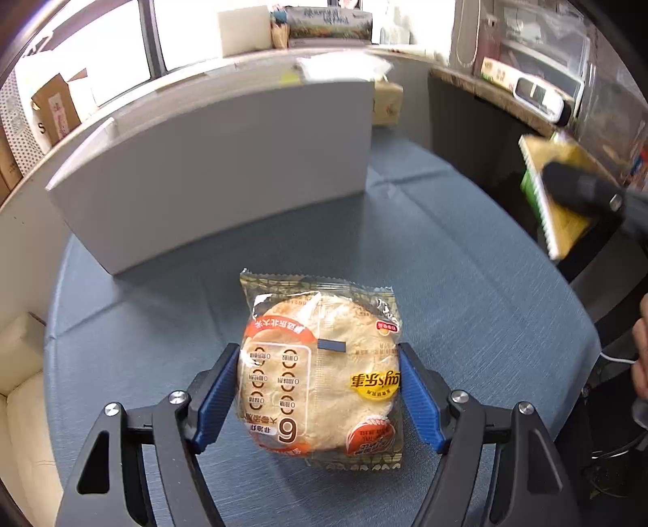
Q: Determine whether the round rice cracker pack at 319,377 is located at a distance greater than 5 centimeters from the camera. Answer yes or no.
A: yes
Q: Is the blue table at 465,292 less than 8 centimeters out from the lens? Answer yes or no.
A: no
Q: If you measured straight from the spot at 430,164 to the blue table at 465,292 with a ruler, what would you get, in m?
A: 0.199 meters
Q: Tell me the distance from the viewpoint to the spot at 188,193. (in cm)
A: 17.2 centimeters
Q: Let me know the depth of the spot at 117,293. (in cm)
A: 18.1 centimeters
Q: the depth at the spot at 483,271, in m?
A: 0.187 meters
